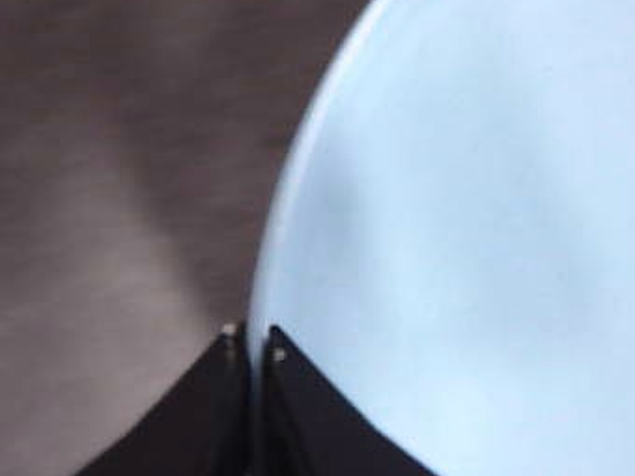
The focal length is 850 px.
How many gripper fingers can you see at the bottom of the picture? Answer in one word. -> Two
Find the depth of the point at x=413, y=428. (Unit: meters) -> 0.160 m
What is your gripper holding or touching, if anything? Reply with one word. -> Plate
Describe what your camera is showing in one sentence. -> A close-up, blurry view shows a pale bluish-white object with a curved rim over a dark brownish surface, with dark gripper fingers on either side of the rim.
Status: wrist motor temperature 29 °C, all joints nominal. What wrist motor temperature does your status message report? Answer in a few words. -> 29 °C
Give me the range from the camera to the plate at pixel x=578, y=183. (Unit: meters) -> 0.175 m
